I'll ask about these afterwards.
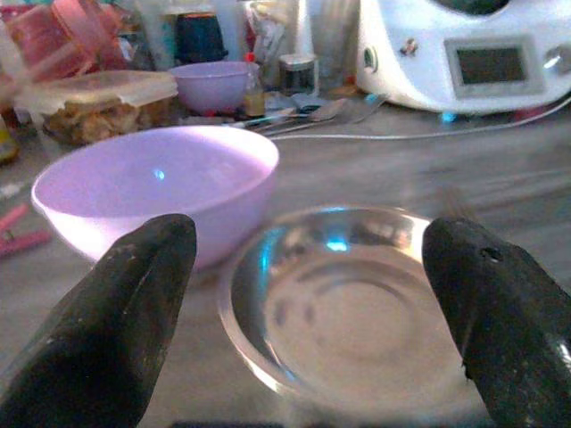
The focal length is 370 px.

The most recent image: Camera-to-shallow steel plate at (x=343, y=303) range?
188 mm
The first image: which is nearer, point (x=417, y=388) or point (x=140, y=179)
Point (x=417, y=388)
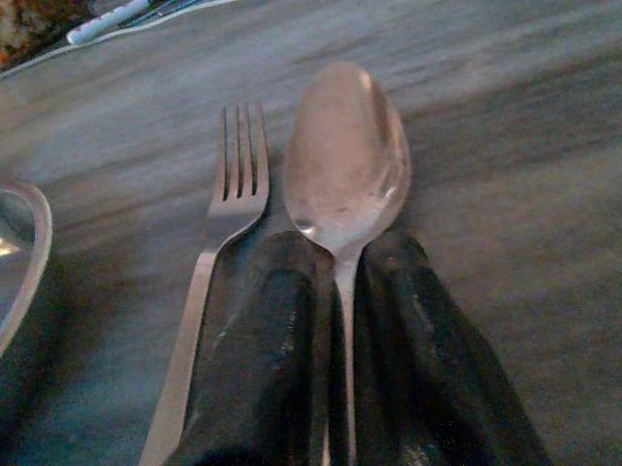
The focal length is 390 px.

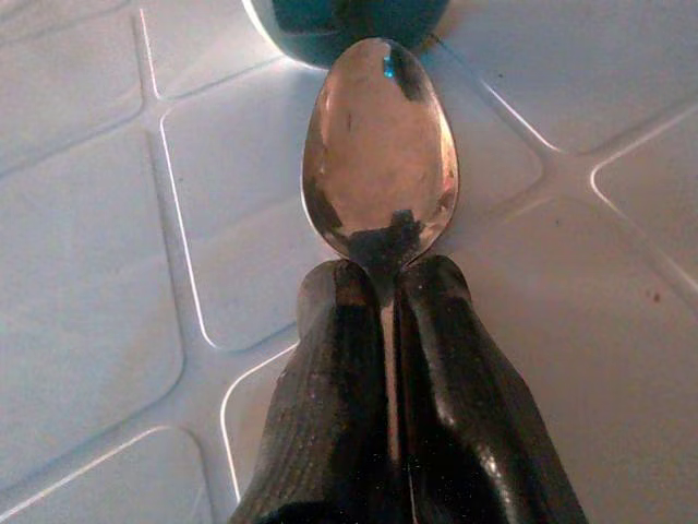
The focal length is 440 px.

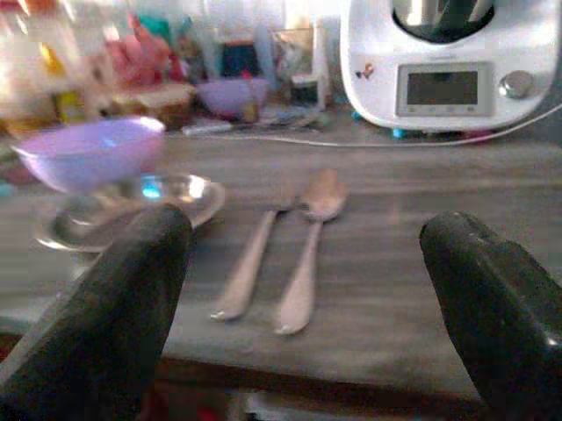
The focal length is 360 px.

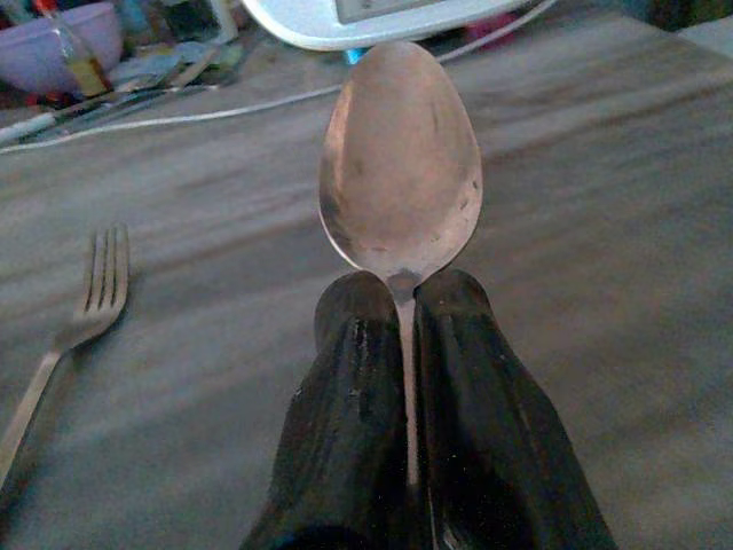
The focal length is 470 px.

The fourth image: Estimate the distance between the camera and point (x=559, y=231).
257 mm
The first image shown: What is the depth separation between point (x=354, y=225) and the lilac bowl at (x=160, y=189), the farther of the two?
35 mm
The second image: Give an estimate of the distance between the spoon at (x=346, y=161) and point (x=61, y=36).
395 mm
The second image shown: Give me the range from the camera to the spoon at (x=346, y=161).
121 mm
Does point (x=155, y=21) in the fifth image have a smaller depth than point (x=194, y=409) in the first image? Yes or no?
No
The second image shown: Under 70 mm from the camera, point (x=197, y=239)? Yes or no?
No
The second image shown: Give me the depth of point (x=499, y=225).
99 mm
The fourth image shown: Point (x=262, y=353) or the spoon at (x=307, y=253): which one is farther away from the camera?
The spoon at (x=307, y=253)
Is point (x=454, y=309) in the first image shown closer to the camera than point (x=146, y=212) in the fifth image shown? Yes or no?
Yes
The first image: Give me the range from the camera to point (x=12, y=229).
255 mm
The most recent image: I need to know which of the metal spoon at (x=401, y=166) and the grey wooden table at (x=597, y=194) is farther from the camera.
The grey wooden table
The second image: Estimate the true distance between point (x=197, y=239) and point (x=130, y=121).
110 mm
